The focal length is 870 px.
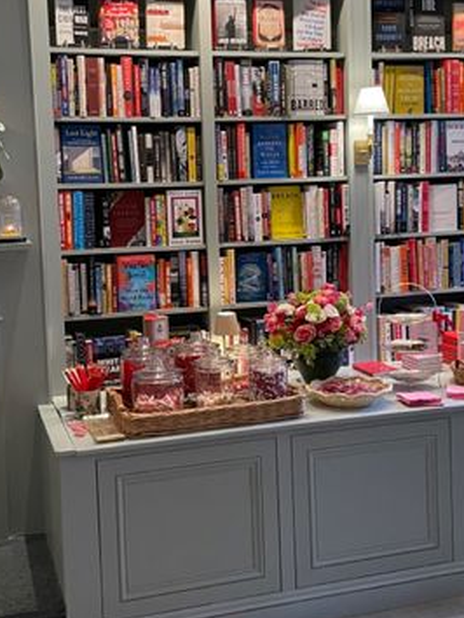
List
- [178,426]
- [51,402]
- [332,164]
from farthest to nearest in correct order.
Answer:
[332,164] → [51,402] → [178,426]

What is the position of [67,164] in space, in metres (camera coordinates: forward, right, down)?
(3.77, -0.72, -0.63)

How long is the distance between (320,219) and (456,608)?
5.98 feet

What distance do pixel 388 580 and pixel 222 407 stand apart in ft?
2.89

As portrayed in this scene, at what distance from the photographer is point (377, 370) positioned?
3.54m

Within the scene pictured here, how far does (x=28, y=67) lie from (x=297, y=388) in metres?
1.62

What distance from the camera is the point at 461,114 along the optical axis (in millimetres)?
4276

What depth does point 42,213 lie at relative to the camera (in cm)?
345

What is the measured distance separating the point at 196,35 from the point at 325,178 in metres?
0.89

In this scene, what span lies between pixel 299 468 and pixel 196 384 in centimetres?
46

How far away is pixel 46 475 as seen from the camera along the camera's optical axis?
3.33m

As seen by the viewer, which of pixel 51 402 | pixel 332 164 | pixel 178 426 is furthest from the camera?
pixel 332 164

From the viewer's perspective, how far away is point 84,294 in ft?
12.6

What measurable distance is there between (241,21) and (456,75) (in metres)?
1.12

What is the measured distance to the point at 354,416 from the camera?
3074mm

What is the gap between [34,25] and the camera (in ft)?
11.4

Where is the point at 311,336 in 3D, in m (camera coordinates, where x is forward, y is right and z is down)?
(3.27, 0.30, 0.10)

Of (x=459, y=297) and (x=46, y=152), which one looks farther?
(x=459, y=297)

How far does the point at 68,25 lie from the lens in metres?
3.70

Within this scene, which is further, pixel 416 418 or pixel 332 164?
pixel 332 164

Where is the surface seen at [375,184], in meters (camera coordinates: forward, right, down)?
(4.23, 0.70, -0.61)

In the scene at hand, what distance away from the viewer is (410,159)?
14.1 ft
